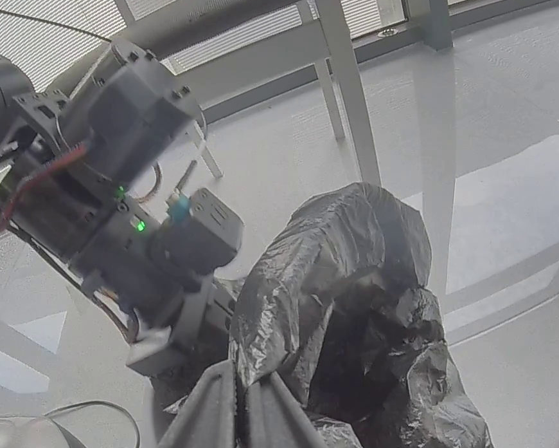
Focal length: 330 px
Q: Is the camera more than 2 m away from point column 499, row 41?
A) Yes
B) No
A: B)
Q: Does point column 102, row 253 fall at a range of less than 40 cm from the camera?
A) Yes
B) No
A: A)
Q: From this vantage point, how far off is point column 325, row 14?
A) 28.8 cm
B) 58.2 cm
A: A)
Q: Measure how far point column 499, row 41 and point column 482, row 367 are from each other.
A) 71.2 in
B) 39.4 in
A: B)
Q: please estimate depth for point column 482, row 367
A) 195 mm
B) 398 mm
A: B)
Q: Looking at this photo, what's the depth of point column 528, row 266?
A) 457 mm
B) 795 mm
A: A)
